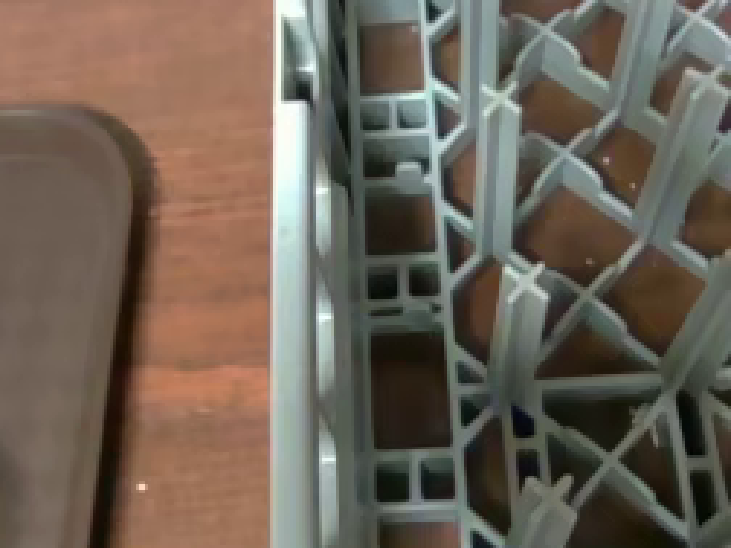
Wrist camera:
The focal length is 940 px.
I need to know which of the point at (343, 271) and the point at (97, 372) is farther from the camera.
The point at (97, 372)
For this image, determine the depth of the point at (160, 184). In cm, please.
35.7 cm
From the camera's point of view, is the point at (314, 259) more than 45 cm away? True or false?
False
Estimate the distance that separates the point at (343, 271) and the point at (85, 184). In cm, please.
13.5 cm
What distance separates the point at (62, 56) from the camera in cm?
39.0 cm
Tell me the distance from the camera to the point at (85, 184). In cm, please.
35.8 cm
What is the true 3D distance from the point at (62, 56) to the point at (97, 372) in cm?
14.7 cm
